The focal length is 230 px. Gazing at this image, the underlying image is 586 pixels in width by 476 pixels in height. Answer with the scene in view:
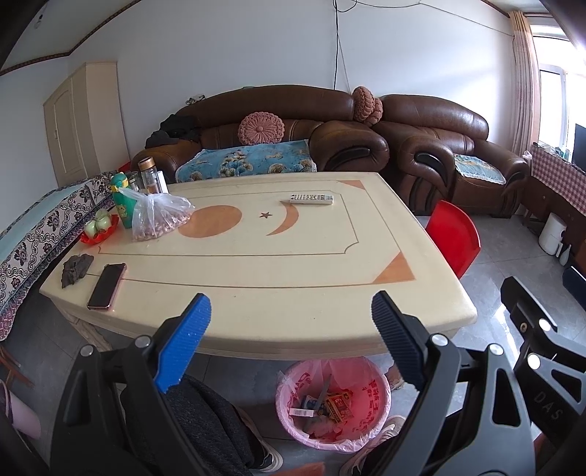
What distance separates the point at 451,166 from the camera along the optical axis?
1289 mm

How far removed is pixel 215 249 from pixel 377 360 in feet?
2.284

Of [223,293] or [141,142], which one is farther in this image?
[141,142]

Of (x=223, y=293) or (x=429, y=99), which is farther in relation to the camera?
(x=429, y=99)

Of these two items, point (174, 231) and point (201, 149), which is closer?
point (174, 231)

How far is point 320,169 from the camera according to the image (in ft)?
4.572

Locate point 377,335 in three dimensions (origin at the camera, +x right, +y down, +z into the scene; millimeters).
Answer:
(143, 170, 338)

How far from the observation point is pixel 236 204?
766 millimetres

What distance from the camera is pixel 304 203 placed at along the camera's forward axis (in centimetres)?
73.4

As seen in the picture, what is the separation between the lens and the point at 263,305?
407 mm

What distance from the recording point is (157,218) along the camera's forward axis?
61.4cm

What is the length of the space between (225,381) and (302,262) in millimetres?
578

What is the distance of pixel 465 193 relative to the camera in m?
1.329

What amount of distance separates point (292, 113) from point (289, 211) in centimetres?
142.7

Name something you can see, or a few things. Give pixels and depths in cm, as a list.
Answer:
- phone [106, 280]: 43.3 cm
- remote [311, 199]: 72.7 cm
- red fruit dish [99, 231]: 61.3 cm
- cream table [256, 256]: 52.6 cm
- green bottle [121, 201]: 62.0 cm
- pink-lined trash bin [332, 403]: 50.9 cm

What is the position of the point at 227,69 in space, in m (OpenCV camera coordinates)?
(-0.653, -1.646, 1.720)

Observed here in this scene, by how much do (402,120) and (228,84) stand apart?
1701mm

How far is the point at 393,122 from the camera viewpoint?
5.577ft
